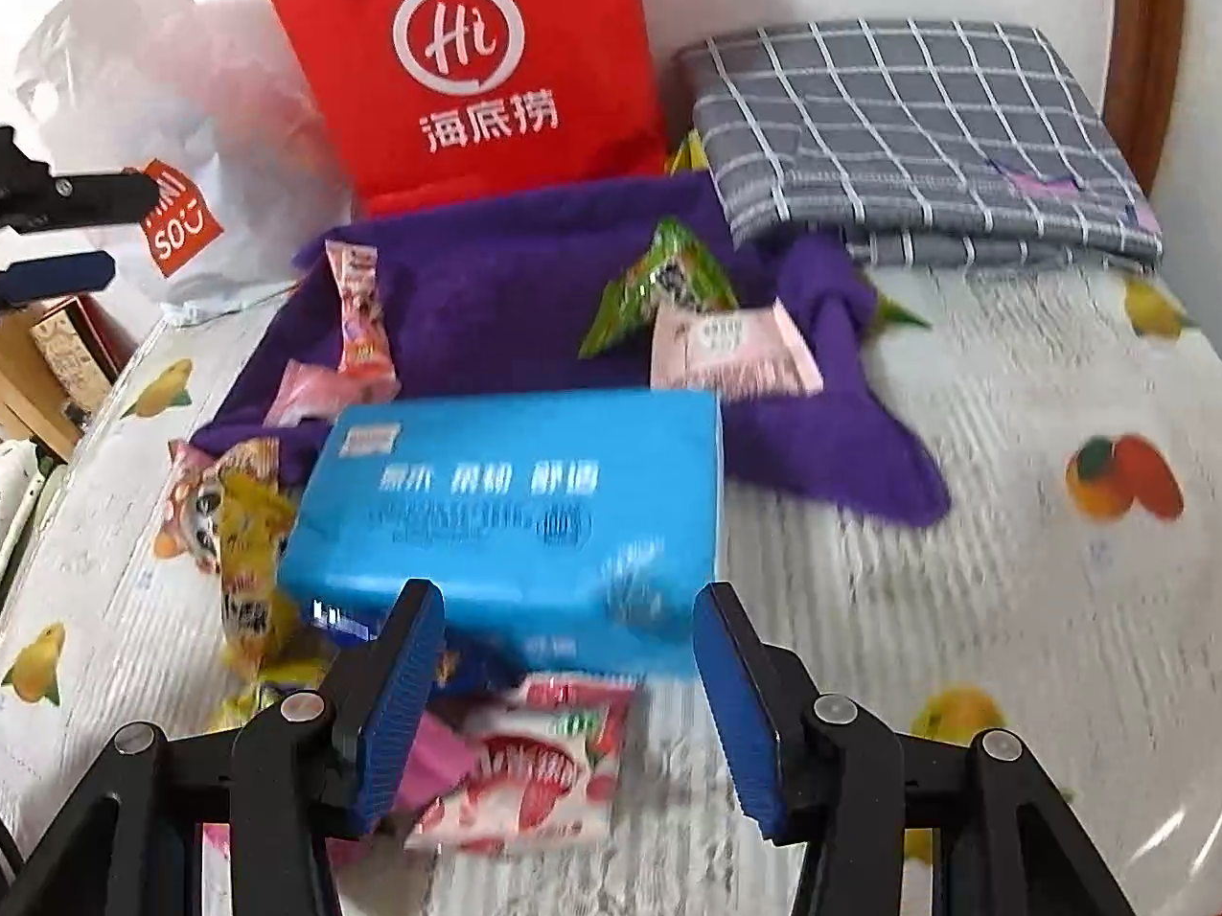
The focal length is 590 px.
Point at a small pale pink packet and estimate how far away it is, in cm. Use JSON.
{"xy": [740, 355], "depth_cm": 25.6}
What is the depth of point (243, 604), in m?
0.201
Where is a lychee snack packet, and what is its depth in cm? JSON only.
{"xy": [548, 744], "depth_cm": 17.3}
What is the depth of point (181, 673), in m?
0.234
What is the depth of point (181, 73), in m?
0.282
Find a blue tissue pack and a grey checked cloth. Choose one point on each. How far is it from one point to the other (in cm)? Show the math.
Blue tissue pack: pixel (564, 519), depth ≈ 17.7 cm
Grey checked cloth: pixel (948, 143), depth ≈ 29.8 cm
Difference across the image ≈ 33.9 cm
Depth difference = 29.8 - 17.7 = 12.1 cm
Distance = sqrt(difference across the image^2 + depth difference^2) = sqrt(33.9^2 + 12.1^2) = 36.0 cm
